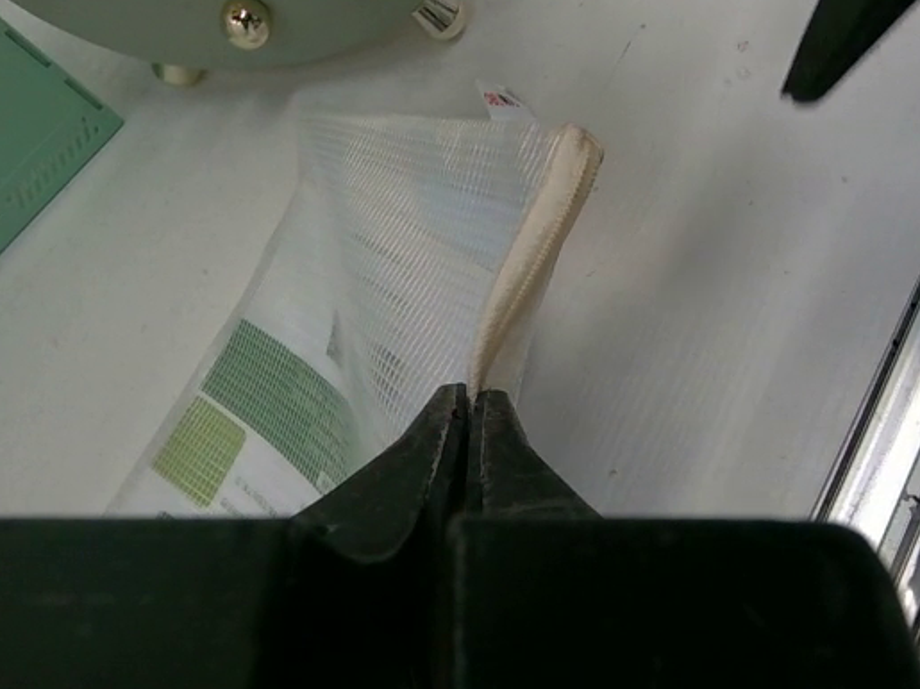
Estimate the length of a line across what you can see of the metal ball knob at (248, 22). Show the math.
True size: about 2.1 cm
Edges: (222, 22), (270, 22)
Size in the image = 270 - 222 = 48 px
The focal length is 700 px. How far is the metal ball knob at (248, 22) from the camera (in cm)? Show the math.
Distance = focal length * true size / size in the image = 700 * 2.1 / 48 = 30.6 cm
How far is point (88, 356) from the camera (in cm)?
34.9
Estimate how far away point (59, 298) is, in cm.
36.6
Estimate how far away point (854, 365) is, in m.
0.265
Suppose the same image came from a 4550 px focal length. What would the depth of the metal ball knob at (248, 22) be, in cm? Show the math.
Distance = focal length * true size / size in the image = 4550 * 2.1 / 48 = 199.1 cm
